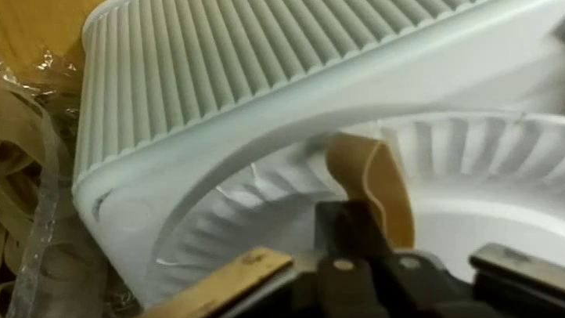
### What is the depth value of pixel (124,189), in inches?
approx. 7.5 in

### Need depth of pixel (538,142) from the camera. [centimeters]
approx. 16.1 cm

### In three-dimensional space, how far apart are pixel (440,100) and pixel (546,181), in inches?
approx. 1.6 in

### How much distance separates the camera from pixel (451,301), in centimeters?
approx. 11.3 cm

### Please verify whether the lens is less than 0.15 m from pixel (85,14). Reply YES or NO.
NO

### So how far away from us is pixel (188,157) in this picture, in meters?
approx. 0.188 m

